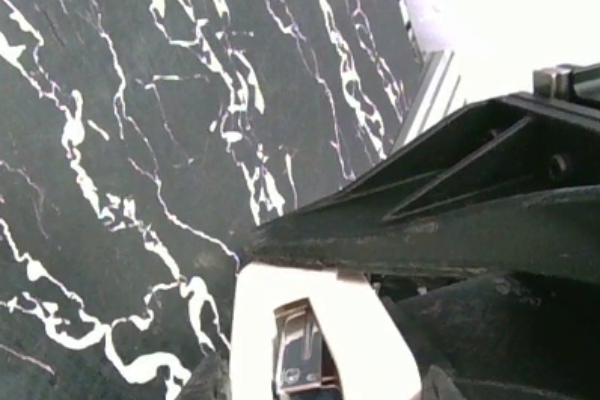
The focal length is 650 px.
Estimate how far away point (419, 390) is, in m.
0.13
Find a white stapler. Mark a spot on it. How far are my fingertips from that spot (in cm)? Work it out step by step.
Where the fingertips would meet: pixel (327, 374), depth: about 14.9 cm
White stapler: pixel (373, 364), depth: about 13.0 cm
Forward = object depth - fingertip depth = 13.0 - 14.9 = -1.9 cm
Right of the fingertips: about 0.9 cm
Down from the fingertips: about -0.4 cm
Distance = sqrt(forward^2 + right^2 + down^2) = sqrt((-1.9)^2 + 0.9^2 + (-0.4)^2) = 2.1 cm
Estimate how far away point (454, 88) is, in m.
0.64
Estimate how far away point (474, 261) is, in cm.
14.2
